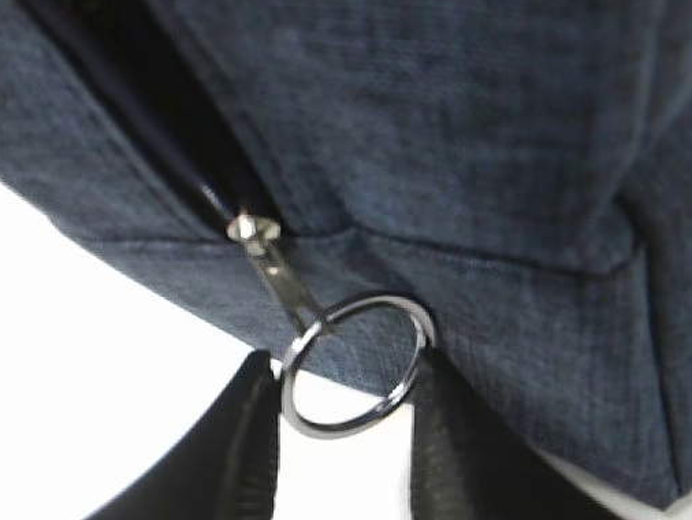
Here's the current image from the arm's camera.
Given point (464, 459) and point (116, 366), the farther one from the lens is point (116, 366).
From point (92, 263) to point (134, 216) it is 151 millimetres.
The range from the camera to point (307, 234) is 93 millimetres.
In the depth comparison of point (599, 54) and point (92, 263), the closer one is point (599, 54).
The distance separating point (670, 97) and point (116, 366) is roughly 185 millimetres.
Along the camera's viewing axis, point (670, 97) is 60 millimetres out.
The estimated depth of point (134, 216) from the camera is 95 millimetres.
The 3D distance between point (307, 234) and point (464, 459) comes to 36 millimetres.
